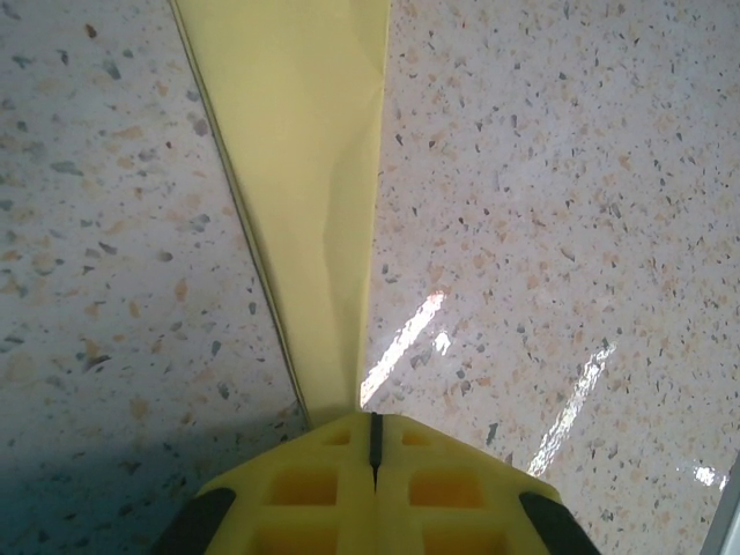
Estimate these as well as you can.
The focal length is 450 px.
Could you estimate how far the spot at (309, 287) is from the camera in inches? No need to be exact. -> 4
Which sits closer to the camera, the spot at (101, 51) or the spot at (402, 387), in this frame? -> spot at (101, 51)
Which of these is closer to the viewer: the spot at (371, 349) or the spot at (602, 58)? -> spot at (371, 349)
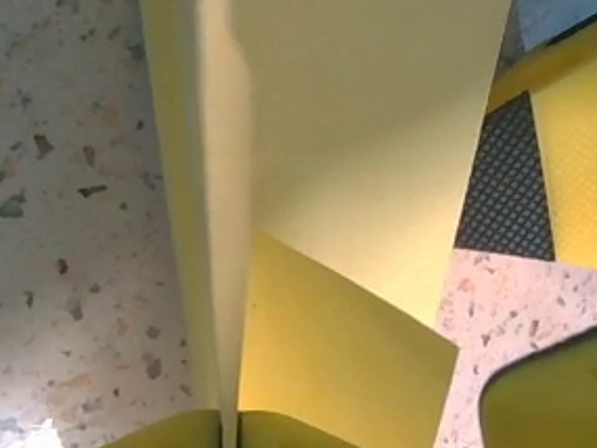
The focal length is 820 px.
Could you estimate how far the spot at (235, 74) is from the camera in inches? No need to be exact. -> 5
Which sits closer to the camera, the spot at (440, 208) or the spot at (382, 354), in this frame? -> spot at (382, 354)
